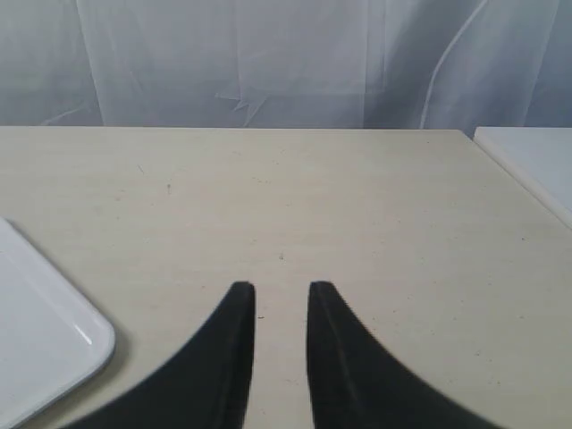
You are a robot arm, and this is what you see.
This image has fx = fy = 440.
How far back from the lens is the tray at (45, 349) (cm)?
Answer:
31.6 centimetres
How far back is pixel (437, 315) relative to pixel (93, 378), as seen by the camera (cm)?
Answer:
6.1 centimetres
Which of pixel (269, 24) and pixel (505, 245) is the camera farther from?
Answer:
pixel (269, 24)
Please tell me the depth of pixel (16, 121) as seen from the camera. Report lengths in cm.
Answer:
79.9 centimetres
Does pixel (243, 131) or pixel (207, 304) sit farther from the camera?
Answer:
pixel (243, 131)
